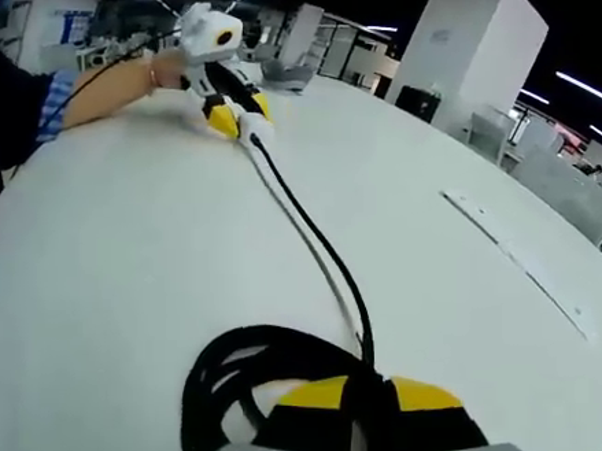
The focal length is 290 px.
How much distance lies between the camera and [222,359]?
121 mm

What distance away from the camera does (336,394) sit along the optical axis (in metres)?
0.09

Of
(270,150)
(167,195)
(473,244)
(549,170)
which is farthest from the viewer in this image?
(549,170)

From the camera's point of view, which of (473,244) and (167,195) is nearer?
(167,195)

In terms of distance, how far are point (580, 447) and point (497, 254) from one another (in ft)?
0.78

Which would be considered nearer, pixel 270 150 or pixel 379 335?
pixel 379 335

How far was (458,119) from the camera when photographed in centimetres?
255.5

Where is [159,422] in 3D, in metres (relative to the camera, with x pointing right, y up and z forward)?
(-0.066, -0.078, 0.090)

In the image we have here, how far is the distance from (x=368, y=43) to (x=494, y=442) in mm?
7507

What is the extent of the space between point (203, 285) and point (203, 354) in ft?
0.16

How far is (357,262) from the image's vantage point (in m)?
0.21

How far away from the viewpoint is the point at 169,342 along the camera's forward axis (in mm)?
124

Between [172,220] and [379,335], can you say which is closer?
[379,335]

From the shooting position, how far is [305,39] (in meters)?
5.83

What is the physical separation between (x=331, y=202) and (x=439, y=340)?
0.16 meters

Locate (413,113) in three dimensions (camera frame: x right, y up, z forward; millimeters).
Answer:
(1066, 1160, 2595)

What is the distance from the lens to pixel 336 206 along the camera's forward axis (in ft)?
0.90

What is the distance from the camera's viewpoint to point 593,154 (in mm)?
3085

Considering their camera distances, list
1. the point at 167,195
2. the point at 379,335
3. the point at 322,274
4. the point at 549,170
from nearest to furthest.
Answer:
the point at 379,335 → the point at 322,274 → the point at 167,195 → the point at 549,170

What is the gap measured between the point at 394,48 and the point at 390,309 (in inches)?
160.16

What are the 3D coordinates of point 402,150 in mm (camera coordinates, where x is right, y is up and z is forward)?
(197, 155, 542)

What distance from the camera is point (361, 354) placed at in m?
0.14

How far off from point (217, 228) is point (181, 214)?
1.32 inches
